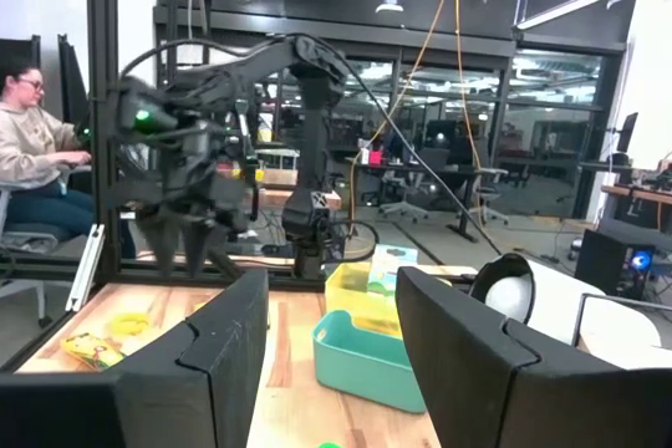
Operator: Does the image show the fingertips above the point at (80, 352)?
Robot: yes
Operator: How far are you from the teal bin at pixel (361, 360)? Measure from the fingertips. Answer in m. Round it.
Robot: 0.36
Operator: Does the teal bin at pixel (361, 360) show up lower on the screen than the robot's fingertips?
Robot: yes
